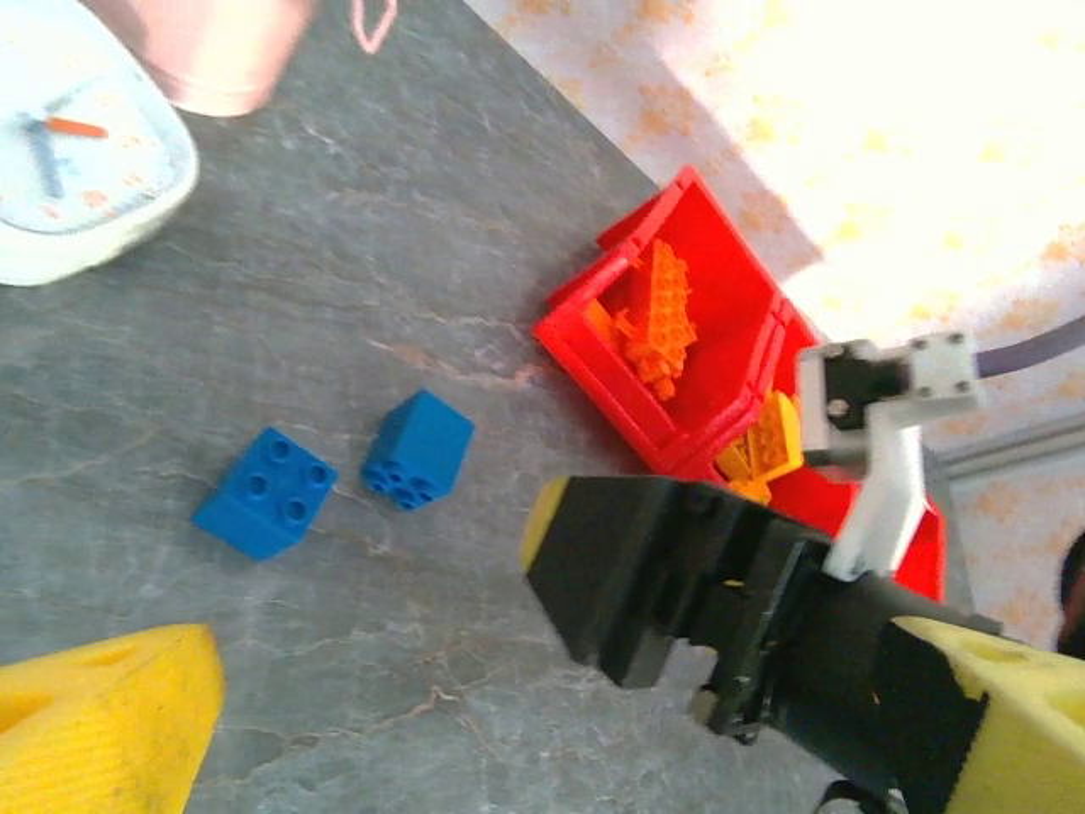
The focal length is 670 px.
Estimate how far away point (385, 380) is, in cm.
33.0
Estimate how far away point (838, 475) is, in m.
0.217
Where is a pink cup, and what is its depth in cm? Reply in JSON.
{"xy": [216, 55], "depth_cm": 28.8}
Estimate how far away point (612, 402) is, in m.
0.387
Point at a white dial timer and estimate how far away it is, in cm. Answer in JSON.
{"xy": [99, 161], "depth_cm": 24.2}
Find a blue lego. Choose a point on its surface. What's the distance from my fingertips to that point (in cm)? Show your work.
Where the fingertips would meet: at (542, 655), depth ≈ 9.4 cm
Blue lego: at (265, 504), depth ≈ 23.1 cm
Forward = object depth - fingertip depth = 23.1 - 9.4 = 13.7 cm
Right of the fingertips ≈ -9.5 cm
Down from the fingertips ≈ -0.1 cm
Total distance = √(forward² + right² + down²) = √(13.7² + (-9.5)² + (-0.1)²) = 16.7 cm
